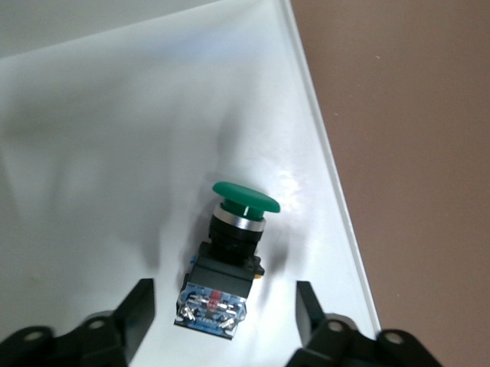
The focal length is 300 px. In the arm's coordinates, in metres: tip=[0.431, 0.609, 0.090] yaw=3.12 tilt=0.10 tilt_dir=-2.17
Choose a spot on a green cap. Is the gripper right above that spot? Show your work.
Green cap: pixel (243, 202)
Where the gripper would land: (227, 292)
Offset right in the picture: about 0.010 m
Offset up in the picture: about 0.050 m
Picture right, in the arm's axes = (cos(yaw), sin(yaw)) = (cos(3.12), sin(3.12)) = (-1.000, 0.022)
Picture up, in the arm's axes = (-sin(yaw), cos(yaw)) = (-0.022, -1.000)
Move = offset right * picture right + offset up * picture up = 0.010 * (-1.000, 0.022) + 0.050 * (-0.022, -1.000) = (-0.011, -0.050) m
Goal = tip + move = (0.431, 0.609) + (-0.011, -0.050) = (0.420, 0.559) m
Distance to move = sqrt((-0.011)^2 + (-0.050)^2) = 0.051 m
Lined up (within 0.02 m)? 0.051 >= 0.02, so no
